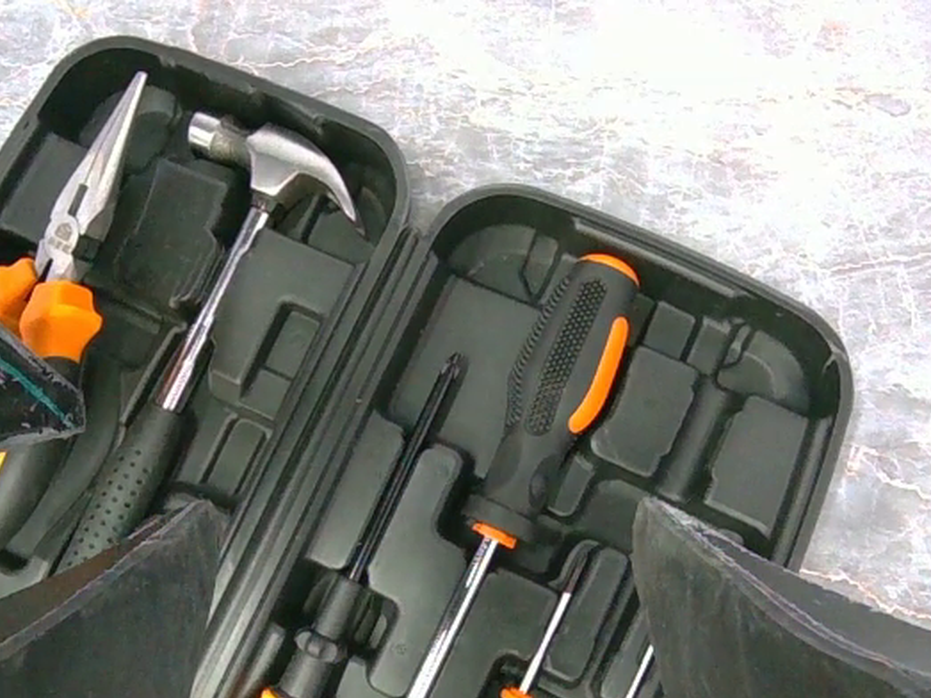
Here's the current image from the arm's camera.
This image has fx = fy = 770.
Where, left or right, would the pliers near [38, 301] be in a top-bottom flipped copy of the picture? Left
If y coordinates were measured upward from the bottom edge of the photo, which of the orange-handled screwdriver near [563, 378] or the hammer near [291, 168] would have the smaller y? The orange-handled screwdriver
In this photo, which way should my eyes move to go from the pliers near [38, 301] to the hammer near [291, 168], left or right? Right
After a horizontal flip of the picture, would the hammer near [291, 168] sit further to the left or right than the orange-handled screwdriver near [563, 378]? Right
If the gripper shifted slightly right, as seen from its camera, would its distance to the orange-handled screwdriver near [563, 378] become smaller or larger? Smaller
